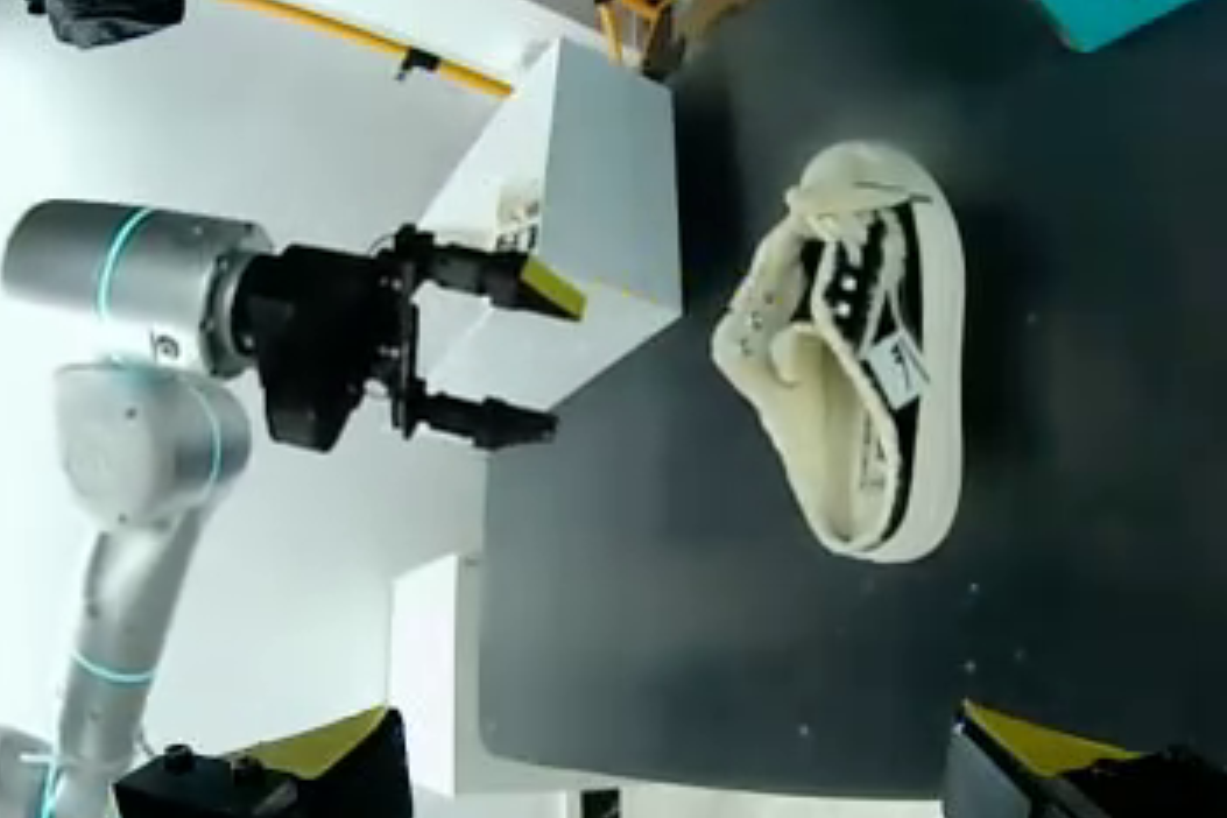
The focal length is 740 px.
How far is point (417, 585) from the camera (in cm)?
145.2
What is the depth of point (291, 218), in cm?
159.4
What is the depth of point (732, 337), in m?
0.401
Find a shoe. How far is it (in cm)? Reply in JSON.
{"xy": [837, 340], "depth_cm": 35.4}
